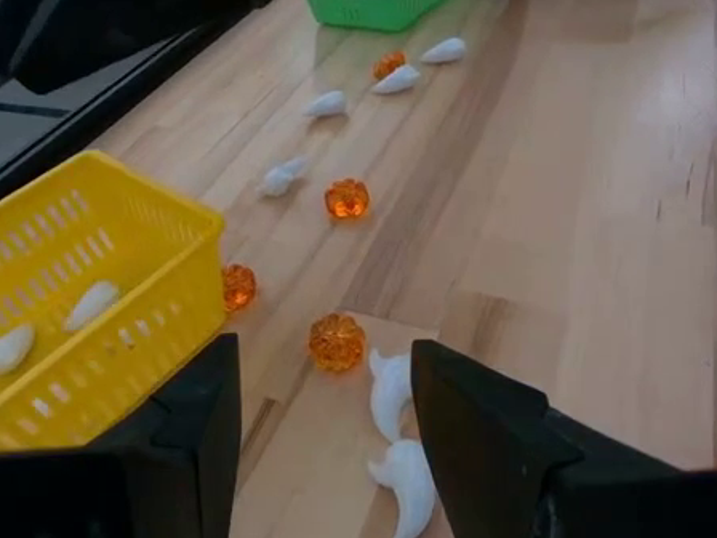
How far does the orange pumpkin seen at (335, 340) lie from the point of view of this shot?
20.4cm
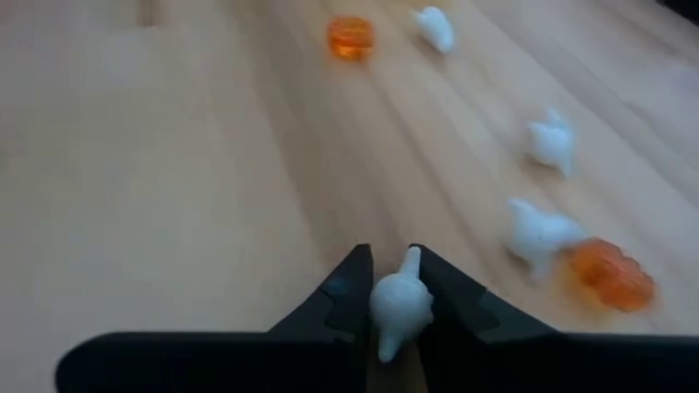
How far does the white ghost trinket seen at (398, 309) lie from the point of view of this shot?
7.9cm
